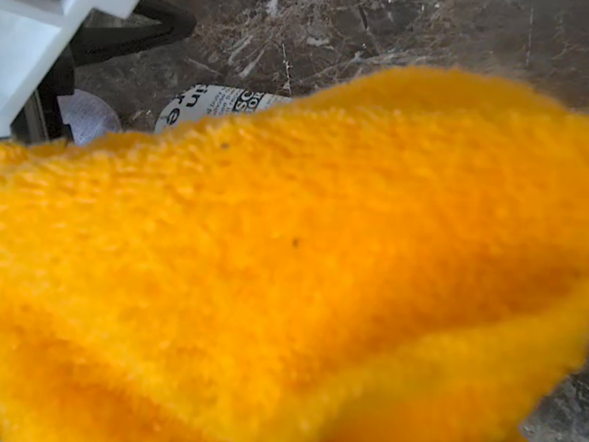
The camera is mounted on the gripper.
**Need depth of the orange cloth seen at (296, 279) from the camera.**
0.068 meters

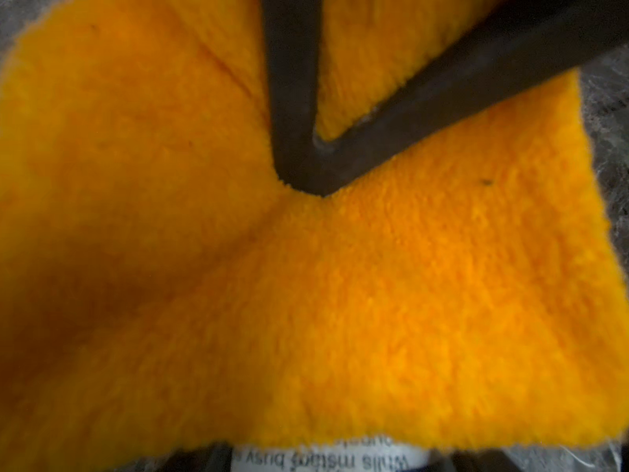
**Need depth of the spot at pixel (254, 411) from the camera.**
0.041 meters

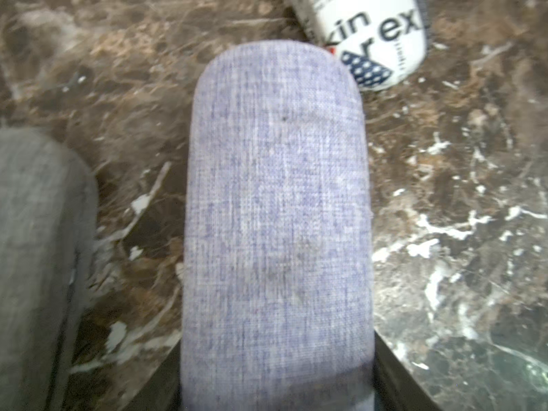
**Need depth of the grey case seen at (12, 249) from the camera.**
0.082 meters

